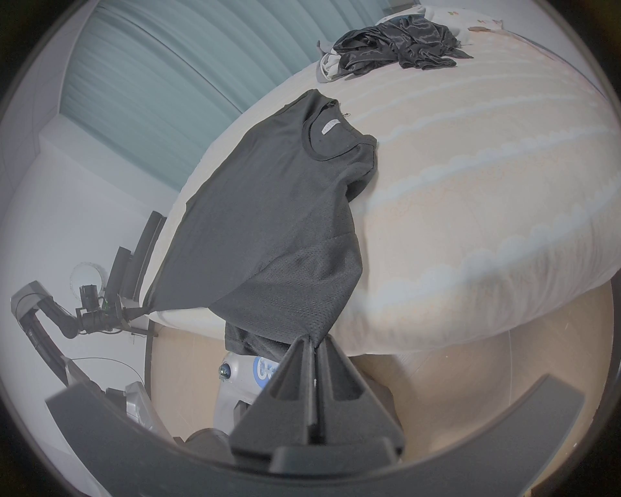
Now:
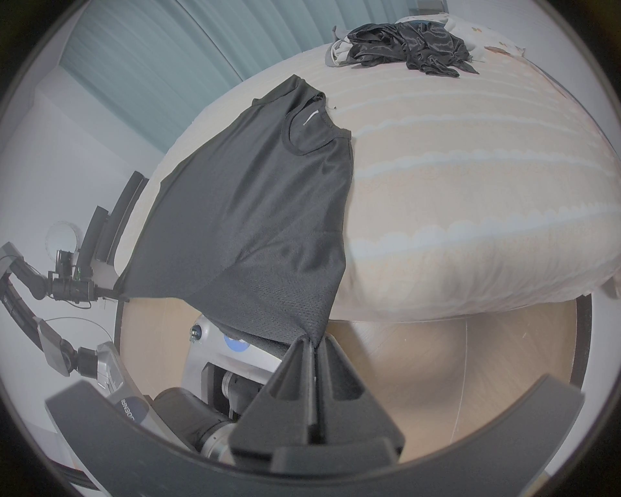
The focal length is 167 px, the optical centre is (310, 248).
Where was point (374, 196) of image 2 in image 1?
[405, 221]
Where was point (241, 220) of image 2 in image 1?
[257, 263]
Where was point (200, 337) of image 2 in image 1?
[230, 376]
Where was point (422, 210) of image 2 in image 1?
[465, 231]
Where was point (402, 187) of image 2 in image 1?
[436, 205]
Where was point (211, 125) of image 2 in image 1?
[217, 161]
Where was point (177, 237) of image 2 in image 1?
[195, 280]
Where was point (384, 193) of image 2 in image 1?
[417, 216]
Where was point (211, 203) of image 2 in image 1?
[225, 244]
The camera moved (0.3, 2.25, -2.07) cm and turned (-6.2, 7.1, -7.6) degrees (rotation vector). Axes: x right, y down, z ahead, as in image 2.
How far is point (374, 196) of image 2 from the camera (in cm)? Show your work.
Match in image 1: (405, 221)
Lens distortion: too large to triangulate
Depth by eye: about 14.1 cm
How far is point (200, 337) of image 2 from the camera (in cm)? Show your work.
Match in image 1: (230, 376)
Lens distortion: too large to triangulate
Depth by eye: about 36.5 cm
